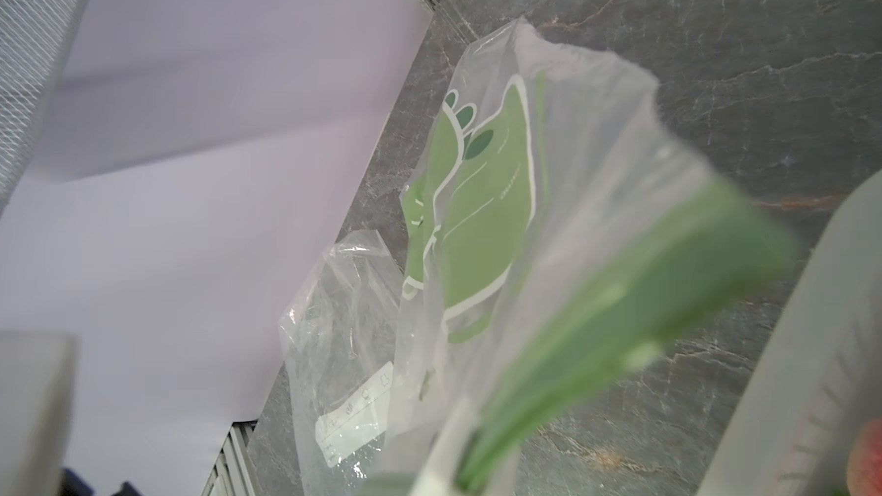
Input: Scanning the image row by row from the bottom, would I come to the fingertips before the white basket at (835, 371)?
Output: Yes
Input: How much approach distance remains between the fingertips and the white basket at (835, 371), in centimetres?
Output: 1.4 cm
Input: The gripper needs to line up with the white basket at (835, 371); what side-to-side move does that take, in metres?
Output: Right: 0.115 m
